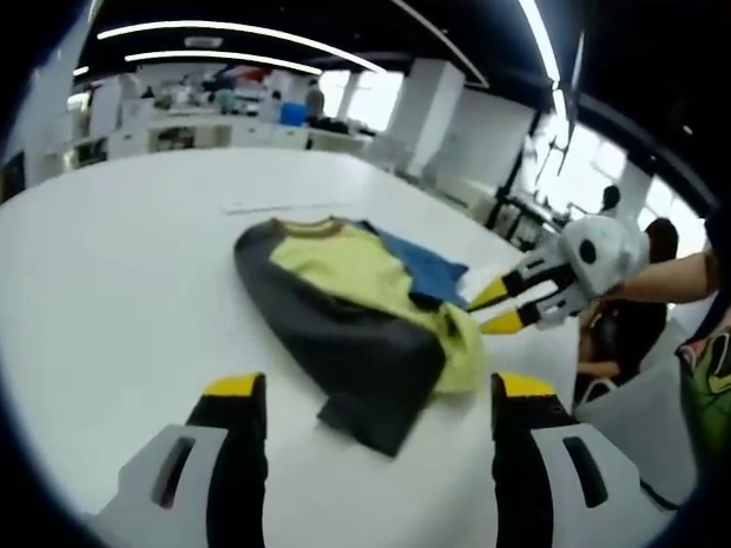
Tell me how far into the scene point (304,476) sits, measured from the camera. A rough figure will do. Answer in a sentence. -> Point (304,476) appears at a camera distance of 12 centimetres.
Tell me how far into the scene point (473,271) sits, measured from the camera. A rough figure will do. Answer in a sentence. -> Point (473,271) appears at a camera distance of 45 centimetres.
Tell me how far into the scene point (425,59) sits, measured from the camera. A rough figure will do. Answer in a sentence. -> Point (425,59) appears at a camera distance of 322 centimetres.
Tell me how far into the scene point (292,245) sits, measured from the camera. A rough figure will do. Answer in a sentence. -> Point (292,245) appears at a camera distance of 34 centimetres.
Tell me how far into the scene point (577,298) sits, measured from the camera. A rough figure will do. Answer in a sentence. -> Point (577,298) appears at a camera distance of 18 centimetres.
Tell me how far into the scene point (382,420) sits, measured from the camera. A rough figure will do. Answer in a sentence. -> Point (382,420) appears at a camera distance of 16 centimetres.
